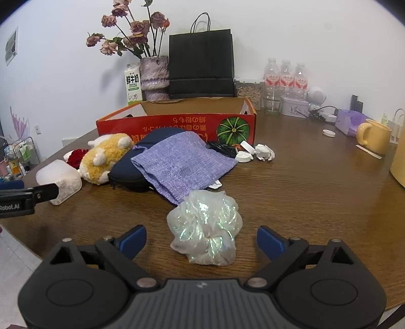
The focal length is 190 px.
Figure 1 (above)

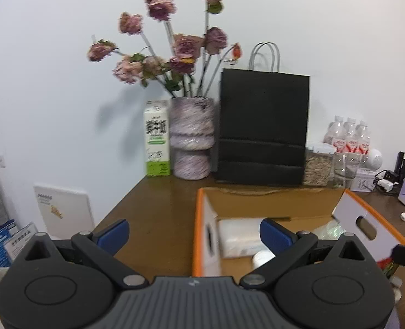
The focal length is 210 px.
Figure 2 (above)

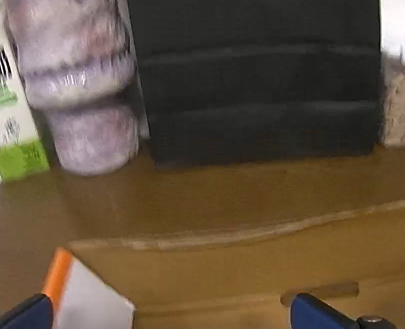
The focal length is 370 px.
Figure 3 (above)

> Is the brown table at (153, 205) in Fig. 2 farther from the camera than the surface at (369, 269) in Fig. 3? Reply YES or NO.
YES.
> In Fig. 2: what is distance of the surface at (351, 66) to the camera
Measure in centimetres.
Around 53.9 centimeters.
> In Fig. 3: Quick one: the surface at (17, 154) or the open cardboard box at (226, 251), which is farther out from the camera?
The surface at (17, 154).
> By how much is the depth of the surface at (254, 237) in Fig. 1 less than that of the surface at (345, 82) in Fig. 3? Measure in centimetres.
19.4 centimeters.
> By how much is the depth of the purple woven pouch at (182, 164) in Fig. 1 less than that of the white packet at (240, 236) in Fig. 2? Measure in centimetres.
5.7 centimeters.
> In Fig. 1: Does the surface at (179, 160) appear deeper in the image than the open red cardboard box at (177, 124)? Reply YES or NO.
NO.
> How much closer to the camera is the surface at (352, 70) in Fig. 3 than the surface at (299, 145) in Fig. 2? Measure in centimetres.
17.9 centimeters.
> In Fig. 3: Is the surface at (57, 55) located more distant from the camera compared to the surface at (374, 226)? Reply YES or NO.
YES.
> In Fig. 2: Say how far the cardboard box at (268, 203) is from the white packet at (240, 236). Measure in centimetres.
Around 12.5 centimeters.
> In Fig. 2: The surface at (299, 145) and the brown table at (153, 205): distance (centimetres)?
Around 42.8 centimeters.
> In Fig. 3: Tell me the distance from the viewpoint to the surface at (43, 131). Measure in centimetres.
Around 45.3 centimeters.
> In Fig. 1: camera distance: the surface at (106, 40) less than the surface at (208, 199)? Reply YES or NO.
NO.
